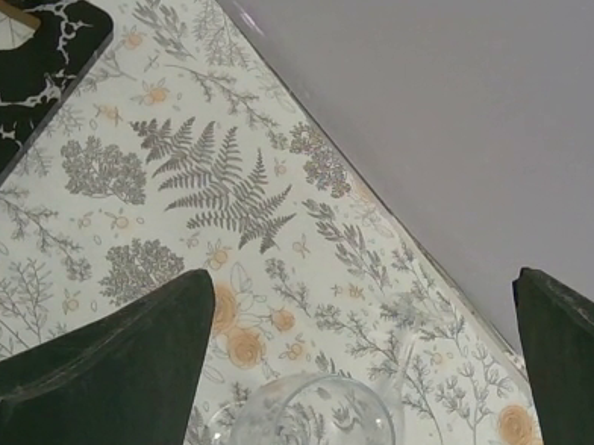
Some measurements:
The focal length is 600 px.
depth of the spot at 67,298
In inches, please. Just the number. 17.9
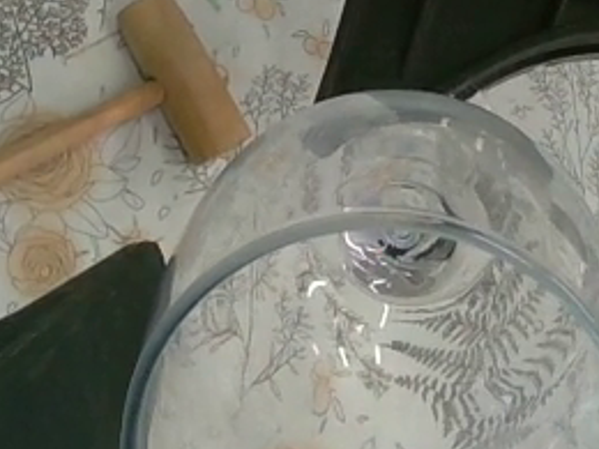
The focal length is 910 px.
depth of the spot at 54,19
In inches, please. Just the number. 15.2
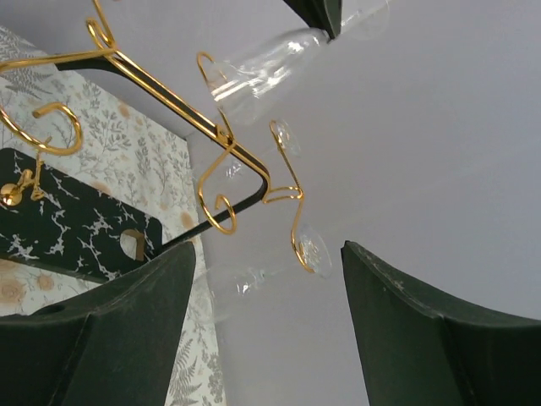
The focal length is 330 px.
depth of the spot at 188,170
In inches, please. Just the number. 31.4
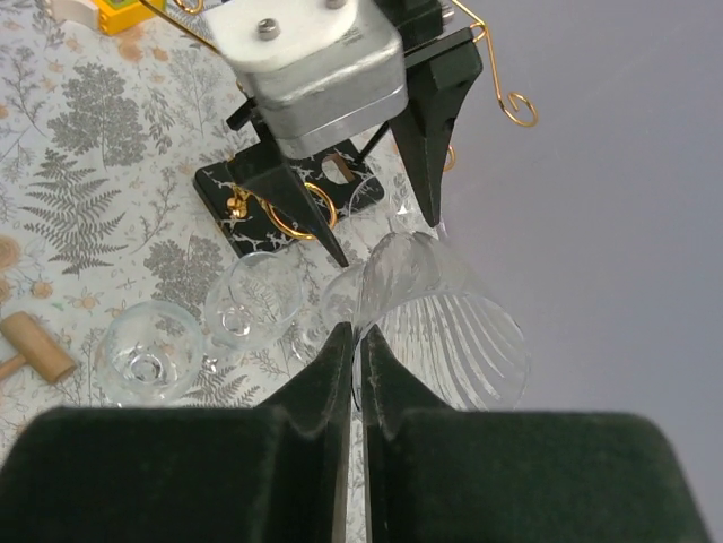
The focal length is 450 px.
depth of the spot at 175,208
In inches, please. Just the number. 21.8
